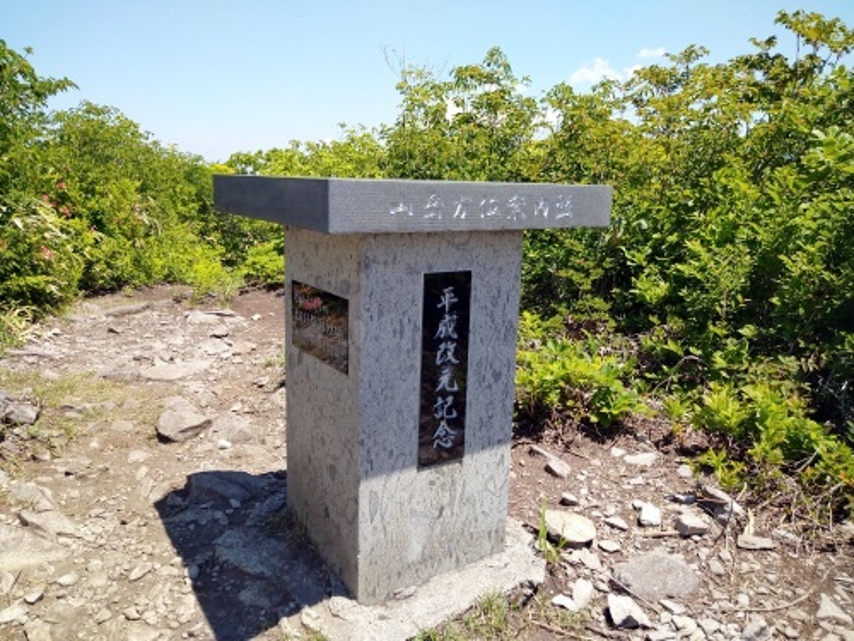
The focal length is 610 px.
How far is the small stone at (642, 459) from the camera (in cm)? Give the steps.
Endpoints: (623, 459), (657, 459)
Real size ≈ 23.0 cm
Size in pixels = 657 - 623 = 34 px
Distance = focal length · real size / size in pixels = 610 · 23.0 / 34 = 412.6 cm
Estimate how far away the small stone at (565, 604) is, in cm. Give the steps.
Endpoints: (551, 599), (580, 609)
Real size ≈ 14.8 cm
Size in pixels = √((580 - 551)² + (609 - 599)²) = 31 px
Distance = focal length · real size / size in pixels = 610 · 14.8 / 31 = 291.2 cm
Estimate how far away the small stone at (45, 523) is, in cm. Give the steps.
Endpoints: (19, 512), (80, 533)
Real size ≈ 35.2 cm
Size in pixels = √((80 - 19)² + (533 - 512)²) = 65 px
Distance = focal length · real size / size in pixels = 610 · 35.2 / 65 = 330.3 cm
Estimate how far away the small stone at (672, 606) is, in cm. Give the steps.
Endpoints: (660, 599), (684, 612)
Real size ≈ 13.7 cm
Size in pixels = √((684 - 660)² + (612 - 599)²) = 27 px
Distance = focal length · real size / size in pixels = 610 · 13.7 / 27 = 309.5 cm
